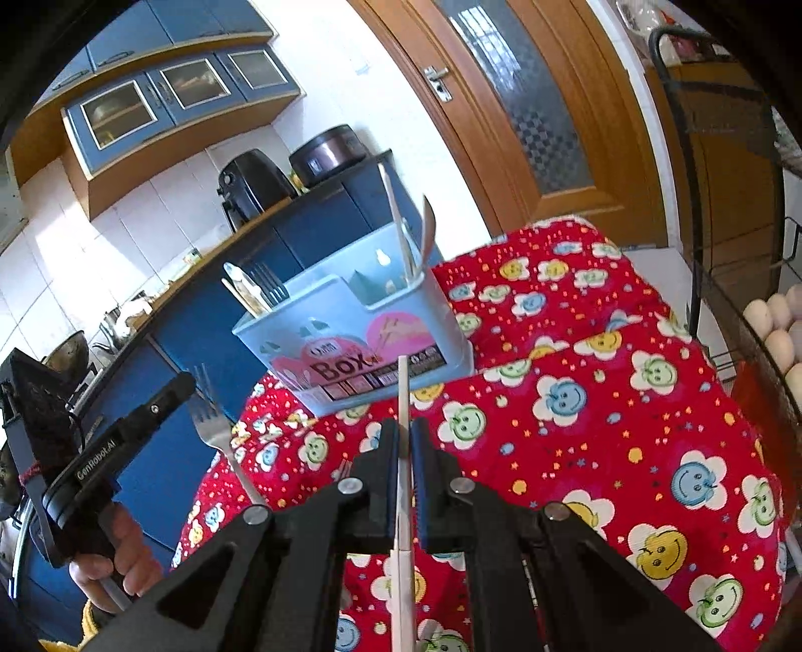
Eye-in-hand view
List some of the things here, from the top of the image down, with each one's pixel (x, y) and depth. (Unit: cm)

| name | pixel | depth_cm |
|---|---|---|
| black air fryer | [250, 184] | 87.5 |
| blue wall cabinet | [366, 189] | 111.2 |
| blue plastic utensil box | [346, 322] | 23.4 |
| blue wall cabinet | [196, 331] | 59.9 |

